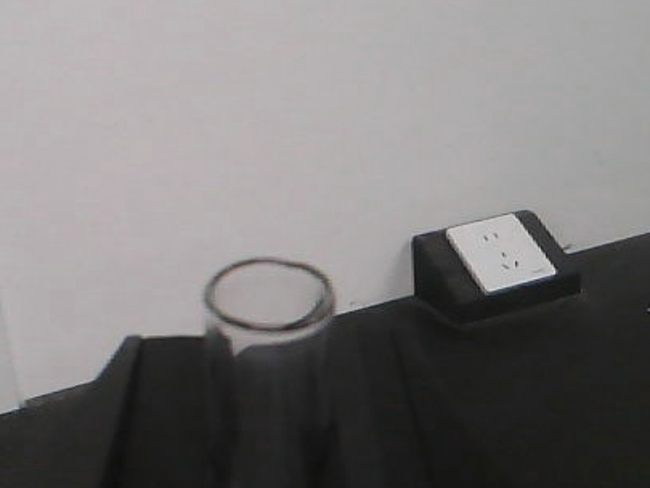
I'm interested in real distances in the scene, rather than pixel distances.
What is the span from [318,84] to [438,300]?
254mm

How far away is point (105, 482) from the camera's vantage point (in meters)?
0.082

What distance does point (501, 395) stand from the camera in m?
0.683

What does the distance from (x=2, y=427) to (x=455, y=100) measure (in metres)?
0.534

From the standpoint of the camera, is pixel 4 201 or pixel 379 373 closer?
pixel 379 373

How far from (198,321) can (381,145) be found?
0.255 metres

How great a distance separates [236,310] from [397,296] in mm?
784

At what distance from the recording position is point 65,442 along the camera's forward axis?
0.290 ft

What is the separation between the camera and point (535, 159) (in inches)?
34.96

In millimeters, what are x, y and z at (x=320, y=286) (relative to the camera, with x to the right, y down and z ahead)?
(-1, 5, 97)

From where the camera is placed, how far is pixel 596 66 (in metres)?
0.884

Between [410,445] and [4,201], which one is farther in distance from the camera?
[4,201]

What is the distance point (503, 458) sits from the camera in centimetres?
60.8

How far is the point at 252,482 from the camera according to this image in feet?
0.305

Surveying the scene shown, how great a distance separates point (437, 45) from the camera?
0.796m

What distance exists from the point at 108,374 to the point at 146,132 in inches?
24.53

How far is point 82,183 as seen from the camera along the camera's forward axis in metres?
0.689

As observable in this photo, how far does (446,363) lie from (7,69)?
1.516 ft

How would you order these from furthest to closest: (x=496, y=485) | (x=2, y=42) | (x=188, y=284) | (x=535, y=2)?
(x=535, y=2)
(x=188, y=284)
(x=2, y=42)
(x=496, y=485)

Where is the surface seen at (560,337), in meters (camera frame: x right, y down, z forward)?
(0.217, 0.086, 0.764)

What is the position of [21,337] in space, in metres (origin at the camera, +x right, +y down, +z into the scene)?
(-0.274, 0.085, 0.707)

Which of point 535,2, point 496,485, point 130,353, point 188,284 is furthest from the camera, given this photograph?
point 535,2
